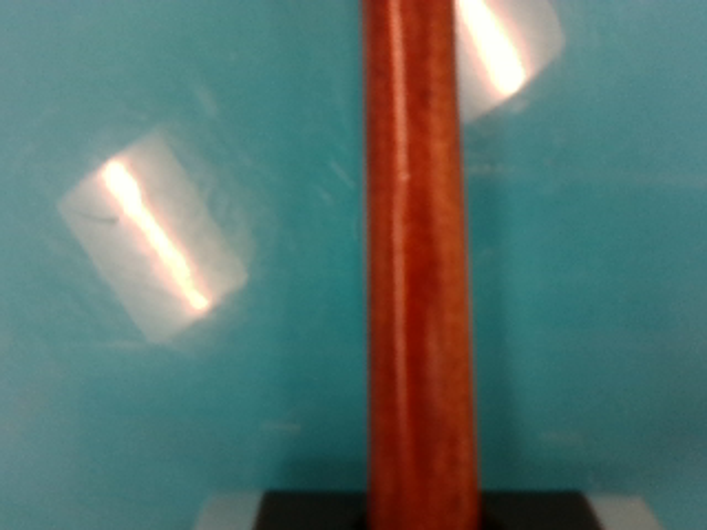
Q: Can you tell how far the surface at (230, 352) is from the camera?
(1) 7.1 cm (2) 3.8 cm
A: (1) 7.1 cm
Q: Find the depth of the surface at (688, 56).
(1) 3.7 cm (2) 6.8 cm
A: (2) 6.8 cm
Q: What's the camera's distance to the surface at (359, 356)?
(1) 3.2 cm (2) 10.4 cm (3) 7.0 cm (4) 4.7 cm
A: (3) 7.0 cm
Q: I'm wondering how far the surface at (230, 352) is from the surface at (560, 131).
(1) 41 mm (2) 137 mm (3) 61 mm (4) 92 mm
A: (1) 41 mm
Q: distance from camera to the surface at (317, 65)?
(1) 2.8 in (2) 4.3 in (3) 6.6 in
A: (1) 2.8 in
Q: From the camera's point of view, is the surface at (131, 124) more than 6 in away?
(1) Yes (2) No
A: (2) No
